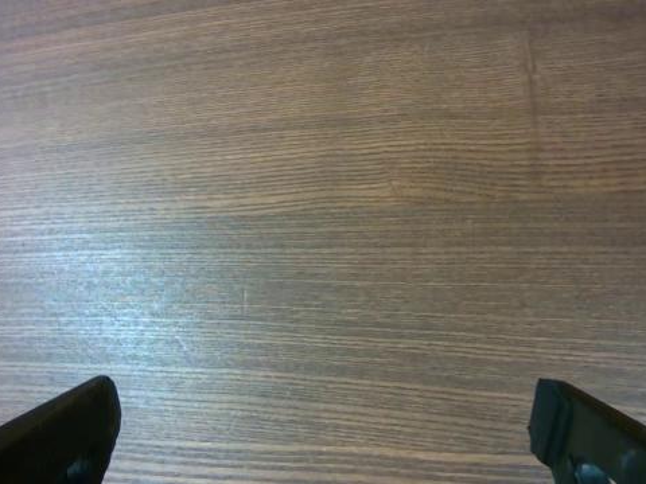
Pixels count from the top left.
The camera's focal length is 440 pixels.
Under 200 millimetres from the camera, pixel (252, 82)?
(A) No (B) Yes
(A)
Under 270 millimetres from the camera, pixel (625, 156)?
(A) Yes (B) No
(A)
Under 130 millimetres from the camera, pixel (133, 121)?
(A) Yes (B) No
(B)
